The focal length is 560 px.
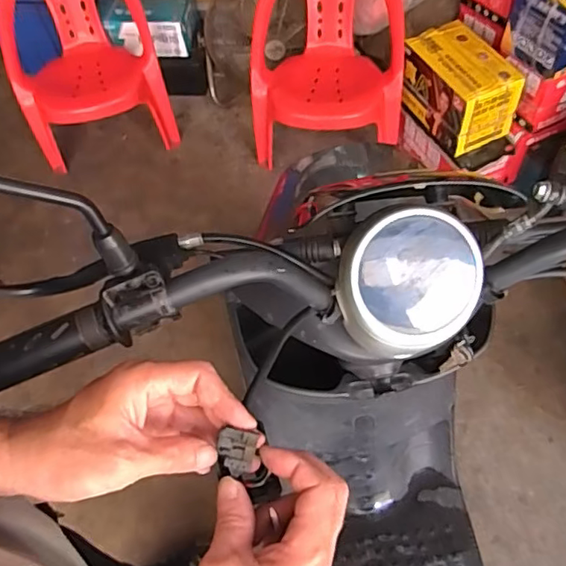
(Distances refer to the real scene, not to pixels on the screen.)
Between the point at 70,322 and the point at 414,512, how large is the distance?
2.978ft

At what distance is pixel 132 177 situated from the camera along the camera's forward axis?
6.908 feet

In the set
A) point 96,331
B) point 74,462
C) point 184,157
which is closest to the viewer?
point 74,462

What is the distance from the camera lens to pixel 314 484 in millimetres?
340

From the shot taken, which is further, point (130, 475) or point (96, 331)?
point (96, 331)

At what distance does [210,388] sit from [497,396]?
1.343 meters

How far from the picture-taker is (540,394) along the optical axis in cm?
151.2

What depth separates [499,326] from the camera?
161.3 cm

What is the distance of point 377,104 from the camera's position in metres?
1.720

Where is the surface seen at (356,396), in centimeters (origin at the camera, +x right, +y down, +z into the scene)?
(9.9, 15.1, 74.8)

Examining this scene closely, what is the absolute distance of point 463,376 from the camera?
1.537m

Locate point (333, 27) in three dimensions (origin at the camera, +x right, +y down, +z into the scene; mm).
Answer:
(174, -879, 1886)

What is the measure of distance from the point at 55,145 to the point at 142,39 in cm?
50.5

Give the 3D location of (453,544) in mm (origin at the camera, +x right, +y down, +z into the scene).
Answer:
(318, 487, 1052)

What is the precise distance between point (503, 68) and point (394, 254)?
145.5 cm

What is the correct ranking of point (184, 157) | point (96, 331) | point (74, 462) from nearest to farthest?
1. point (74, 462)
2. point (96, 331)
3. point (184, 157)

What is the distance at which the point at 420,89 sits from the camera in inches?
69.39

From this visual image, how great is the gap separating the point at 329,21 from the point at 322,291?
66.32 inches

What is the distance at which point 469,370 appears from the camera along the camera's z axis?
1546mm

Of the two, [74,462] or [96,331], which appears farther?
[96,331]

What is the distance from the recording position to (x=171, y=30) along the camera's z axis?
6.553 feet

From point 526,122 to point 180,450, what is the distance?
1734 mm
